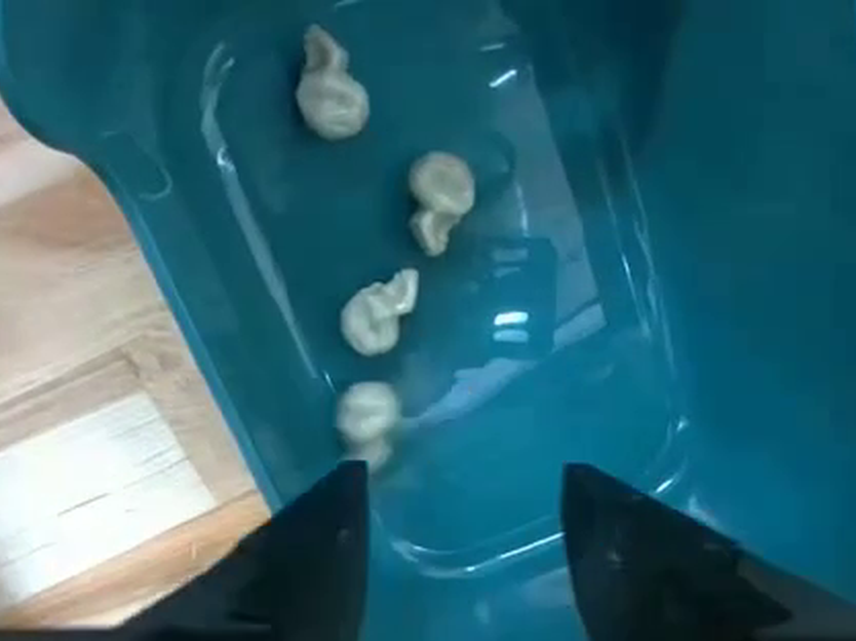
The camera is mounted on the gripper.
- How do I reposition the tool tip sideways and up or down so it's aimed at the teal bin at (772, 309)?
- Right 6 centimetres, then up 3 centimetres.
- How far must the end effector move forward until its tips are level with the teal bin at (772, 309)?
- 2 centimetres.
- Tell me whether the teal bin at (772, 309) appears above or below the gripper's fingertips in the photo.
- Above.
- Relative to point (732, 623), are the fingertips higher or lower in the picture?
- Higher.
